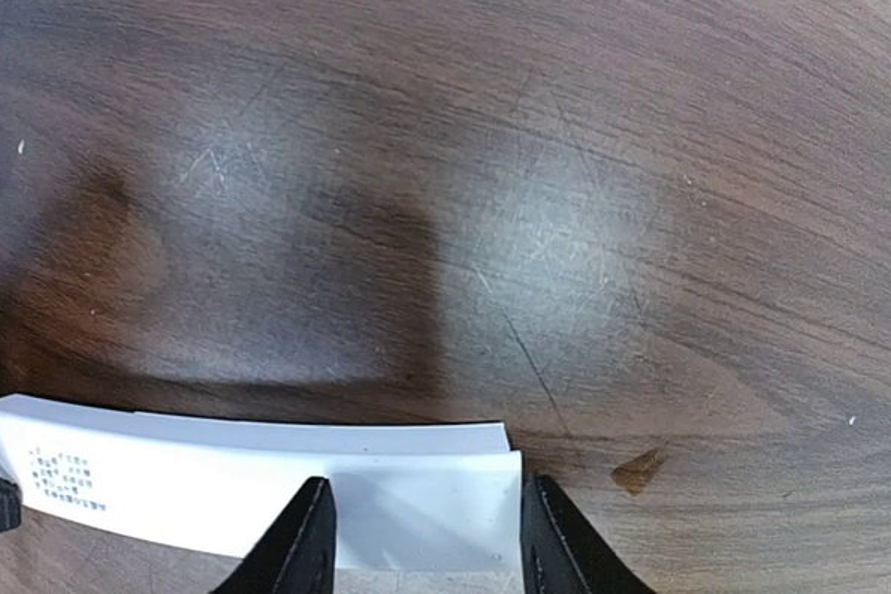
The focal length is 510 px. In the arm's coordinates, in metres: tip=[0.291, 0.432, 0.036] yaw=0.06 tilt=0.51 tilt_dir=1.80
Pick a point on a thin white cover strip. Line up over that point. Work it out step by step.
Thin white cover strip: at (124, 473)
Going straight down, the gripper lands at: (428, 503)
Offset right in the picture ~ -0.072 m
Offset up in the picture ~ -0.002 m
Picture right, in the arm's axes = (cos(yaw), sin(yaw)) = (cos(0.06), sin(0.06)) = (0.998, 0.060)
Picture up, in the arm's axes = (-sin(yaw), cos(yaw)) = (-0.060, 0.998)
Move = offset right * picture right + offset up * picture up = -0.072 * (0.998, 0.060) + (-0.002) * (-0.060, 0.998) = (-0.072, -0.006) m
Target = tip + move = (0.291, 0.432) + (-0.072, -0.006) = (0.219, 0.426) m
Length of the move = sqrt((-0.072)**2 + (-0.006)**2) = 0.072 m
Lined up before moving (within 0.02 m)? 0.072 >= 0.02, so no
